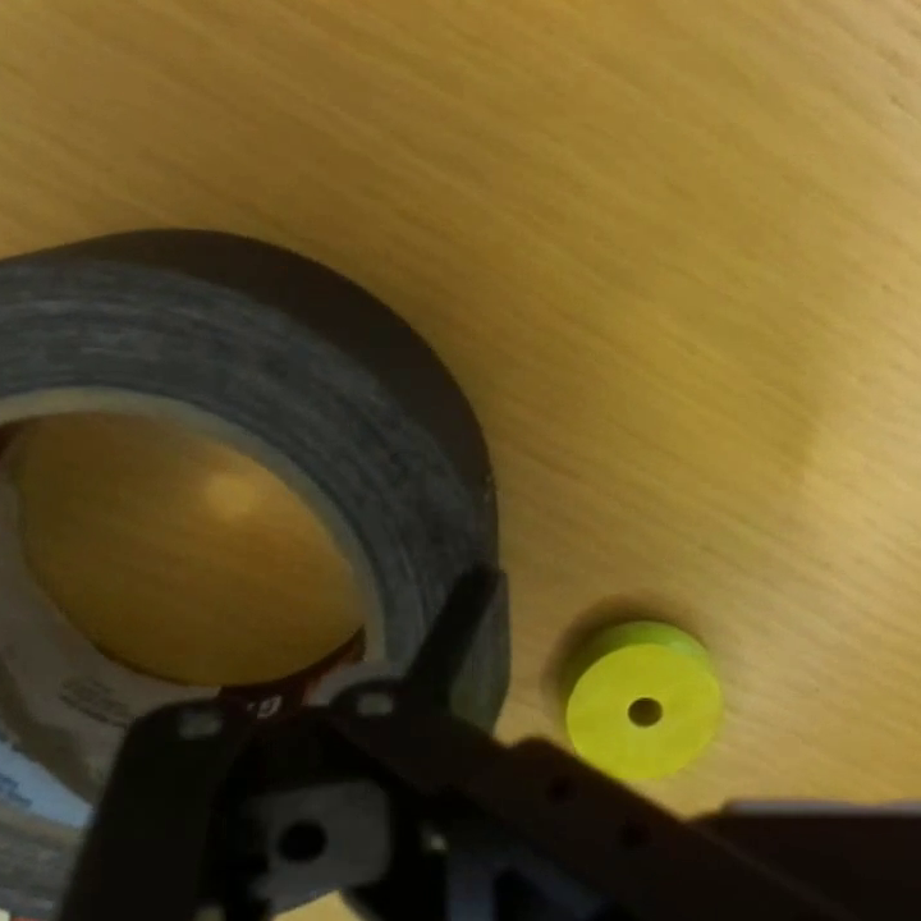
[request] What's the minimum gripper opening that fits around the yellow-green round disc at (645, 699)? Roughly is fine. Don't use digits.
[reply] three centimetres
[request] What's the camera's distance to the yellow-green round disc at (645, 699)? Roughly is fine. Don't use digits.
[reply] twenty-one centimetres
